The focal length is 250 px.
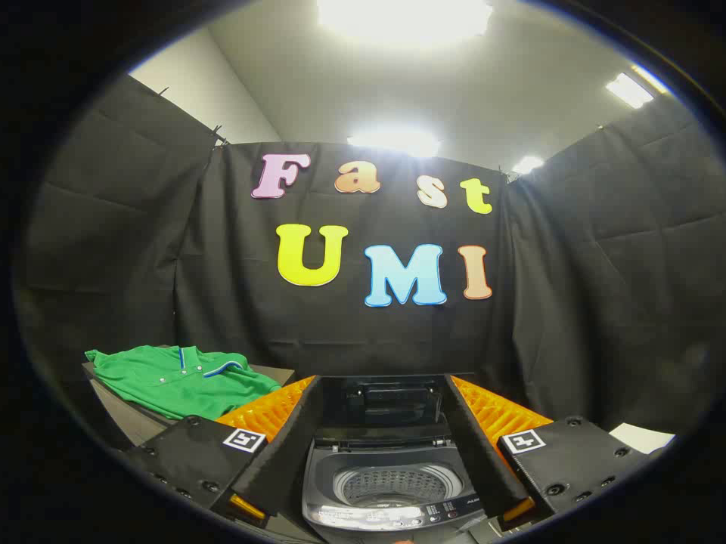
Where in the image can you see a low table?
(125,418)

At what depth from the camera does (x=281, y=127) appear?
228.0 cm

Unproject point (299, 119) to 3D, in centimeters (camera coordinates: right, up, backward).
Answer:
(-74.5, 192.0, -215.1)

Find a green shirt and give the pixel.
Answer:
[182, 378]

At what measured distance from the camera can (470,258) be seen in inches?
42.92

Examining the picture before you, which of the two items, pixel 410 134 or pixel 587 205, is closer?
pixel 587 205

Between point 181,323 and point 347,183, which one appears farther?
point 347,183

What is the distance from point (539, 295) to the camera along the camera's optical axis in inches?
35.59

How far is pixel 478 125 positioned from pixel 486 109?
0.283 m

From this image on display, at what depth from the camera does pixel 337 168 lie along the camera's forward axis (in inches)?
47.30

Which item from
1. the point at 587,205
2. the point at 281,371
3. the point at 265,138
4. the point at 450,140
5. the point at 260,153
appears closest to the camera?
the point at 281,371

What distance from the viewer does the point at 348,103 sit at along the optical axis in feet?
6.329

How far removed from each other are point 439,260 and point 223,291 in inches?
38.08

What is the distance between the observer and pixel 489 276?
1.087 metres

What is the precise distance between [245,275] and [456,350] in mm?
999

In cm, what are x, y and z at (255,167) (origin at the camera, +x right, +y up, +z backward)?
(-57.8, 62.9, -110.6)

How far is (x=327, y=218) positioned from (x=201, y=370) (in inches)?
36.51

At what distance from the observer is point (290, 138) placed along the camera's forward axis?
251.1 centimetres

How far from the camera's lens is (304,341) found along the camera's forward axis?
3.139 feet

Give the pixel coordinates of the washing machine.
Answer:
[383,484]
